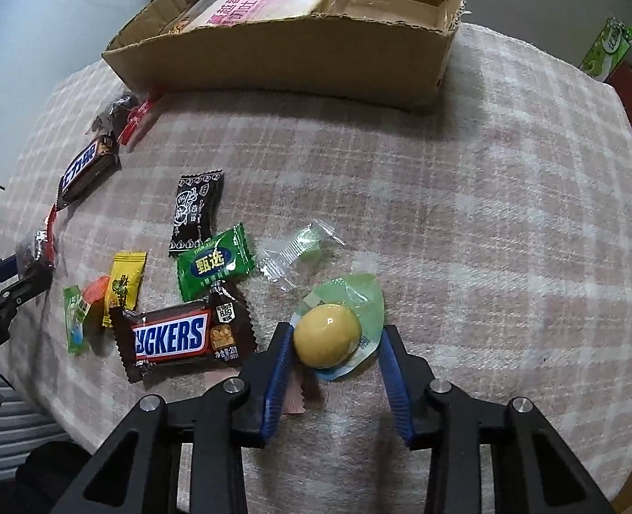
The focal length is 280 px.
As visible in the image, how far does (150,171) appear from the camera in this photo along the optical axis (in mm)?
165

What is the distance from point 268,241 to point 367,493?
0.453ft

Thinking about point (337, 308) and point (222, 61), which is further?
point (222, 61)

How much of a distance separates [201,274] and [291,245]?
4.7 centimetres

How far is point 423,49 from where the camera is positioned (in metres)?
0.097

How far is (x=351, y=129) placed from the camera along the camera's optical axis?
15.0cm

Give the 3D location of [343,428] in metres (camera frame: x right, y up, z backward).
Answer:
(0.011, -0.079, -0.113)

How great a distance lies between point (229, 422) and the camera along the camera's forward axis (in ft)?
0.201

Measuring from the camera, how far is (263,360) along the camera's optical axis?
9.0 cm

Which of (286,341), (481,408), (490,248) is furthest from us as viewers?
(490,248)

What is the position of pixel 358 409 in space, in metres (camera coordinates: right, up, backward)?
(0.018, -0.069, -0.114)

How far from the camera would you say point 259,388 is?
0.251ft

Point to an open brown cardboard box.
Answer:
[286, 61]

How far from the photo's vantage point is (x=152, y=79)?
0.529ft

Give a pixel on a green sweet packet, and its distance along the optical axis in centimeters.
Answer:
(215, 268), 13.2 centimeters

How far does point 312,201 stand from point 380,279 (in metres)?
0.052

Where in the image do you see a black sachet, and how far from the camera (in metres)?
(196, 213), 0.141 metres

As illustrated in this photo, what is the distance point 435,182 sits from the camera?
5.35 inches

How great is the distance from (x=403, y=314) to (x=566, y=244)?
109 mm

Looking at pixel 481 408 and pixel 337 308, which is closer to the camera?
pixel 481 408

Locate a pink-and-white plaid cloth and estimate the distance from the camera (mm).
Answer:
(493, 190), 130 mm
